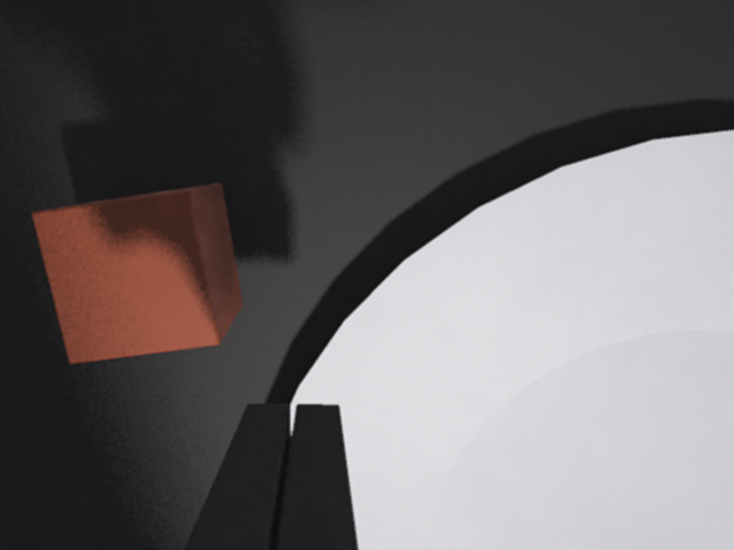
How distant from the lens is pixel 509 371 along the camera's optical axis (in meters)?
0.163

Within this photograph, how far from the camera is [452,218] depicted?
0.159 metres

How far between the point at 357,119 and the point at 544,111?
0.052m

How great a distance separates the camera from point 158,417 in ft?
0.542

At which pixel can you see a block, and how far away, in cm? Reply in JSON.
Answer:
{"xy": [141, 272], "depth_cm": 11.9}

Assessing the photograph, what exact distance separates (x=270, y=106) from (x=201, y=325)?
66mm

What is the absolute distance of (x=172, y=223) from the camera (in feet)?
0.384

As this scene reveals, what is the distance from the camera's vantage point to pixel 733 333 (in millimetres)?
168

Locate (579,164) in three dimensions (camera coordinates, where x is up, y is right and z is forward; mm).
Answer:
(29, 54, 143)

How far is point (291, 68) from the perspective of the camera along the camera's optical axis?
0.147 meters

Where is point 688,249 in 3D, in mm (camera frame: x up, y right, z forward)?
(7, 87, 154)

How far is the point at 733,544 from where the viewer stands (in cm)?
18.4

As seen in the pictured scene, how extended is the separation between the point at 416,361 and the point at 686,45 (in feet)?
0.372

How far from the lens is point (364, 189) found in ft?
0.509

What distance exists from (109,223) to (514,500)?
14.7cm
